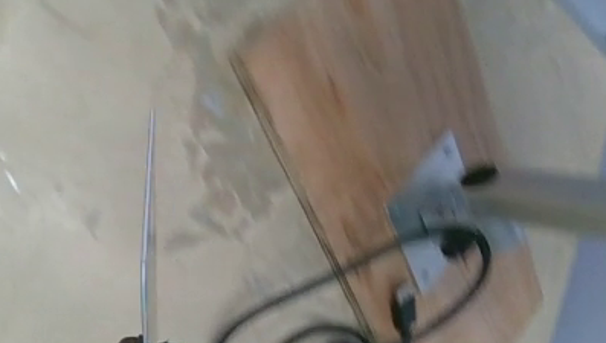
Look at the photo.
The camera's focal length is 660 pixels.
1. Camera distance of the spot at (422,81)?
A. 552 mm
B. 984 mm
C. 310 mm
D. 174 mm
A
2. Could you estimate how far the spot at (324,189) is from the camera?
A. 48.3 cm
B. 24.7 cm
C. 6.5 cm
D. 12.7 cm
A
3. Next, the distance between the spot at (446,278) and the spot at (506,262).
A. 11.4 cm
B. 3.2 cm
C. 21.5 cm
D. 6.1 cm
A
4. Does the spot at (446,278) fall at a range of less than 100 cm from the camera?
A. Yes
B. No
A
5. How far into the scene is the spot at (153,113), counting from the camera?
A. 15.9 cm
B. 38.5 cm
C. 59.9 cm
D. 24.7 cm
B
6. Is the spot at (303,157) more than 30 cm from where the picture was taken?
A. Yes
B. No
A
